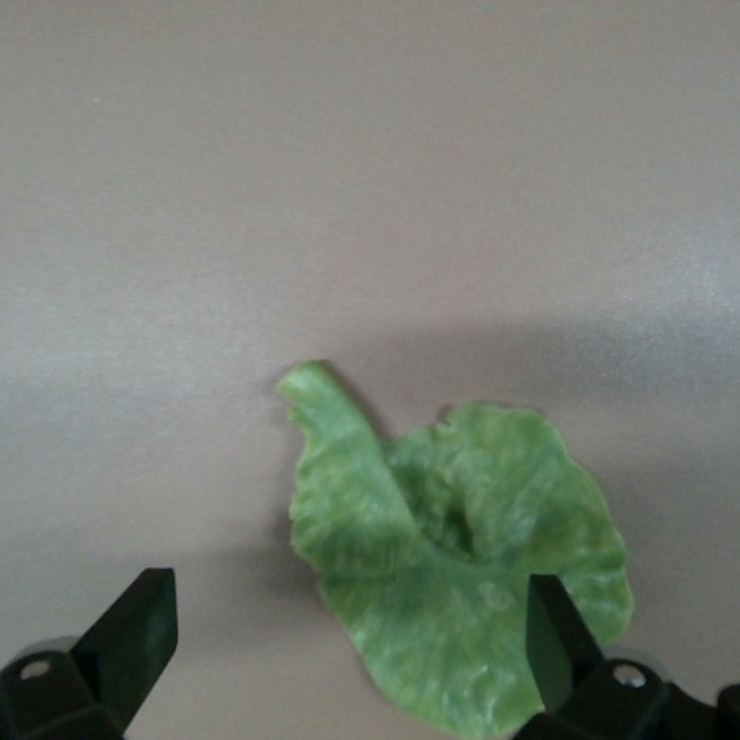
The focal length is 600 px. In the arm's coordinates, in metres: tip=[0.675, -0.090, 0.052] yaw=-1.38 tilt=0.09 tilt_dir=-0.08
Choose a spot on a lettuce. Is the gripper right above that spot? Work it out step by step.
Lettuce: at (424, 531)
Going straight down, the gripper lands at: (357, 557)
Gap right in the image ≈ 0.024 m
Gap up in the image ≈ 0.008 m
Image right, in the arm's axes = (cos(yaw), sin(yaw)) = (cos(-1.38), sin(-1.38)) = (0.190, -0.982)
Image up, in the arm's axes = (-sin(yaw), cos(yaw)) = (0.982, 0.190)
Move = gap right × image right + gap up × image up = 0.024 × (0.190, -0.982) + 0.008 × (0.982, 0.190) = (0.012, -0.022) m
Target = tip + move = (0.675, -0.090) + (0.012, -0.022) = (0.687, -0.112) m
Distance to move = √(0.012² + (-0.022)²) = 0.025 m
Lined up (within 0.02 m)? 0.025 ≥ 0.02, so no
